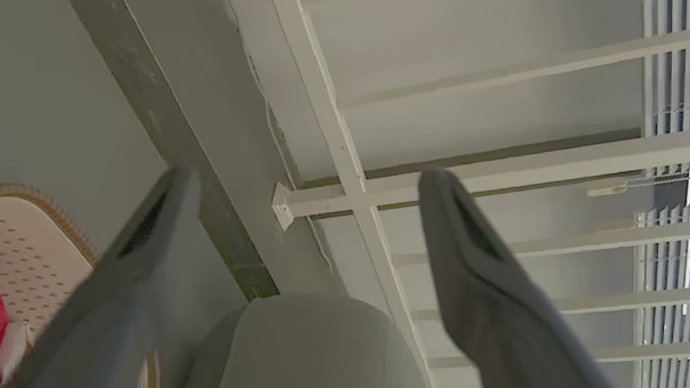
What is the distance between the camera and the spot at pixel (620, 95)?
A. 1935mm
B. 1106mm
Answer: B. 1106mm
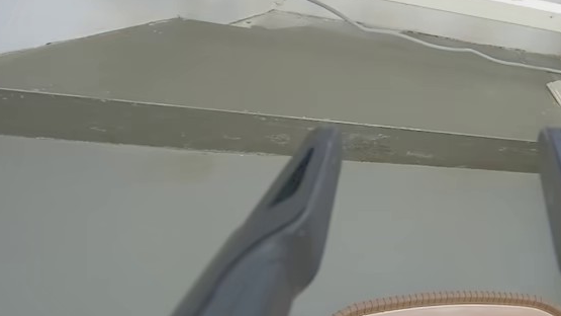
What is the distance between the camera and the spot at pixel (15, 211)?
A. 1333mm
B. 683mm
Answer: B. 683mm
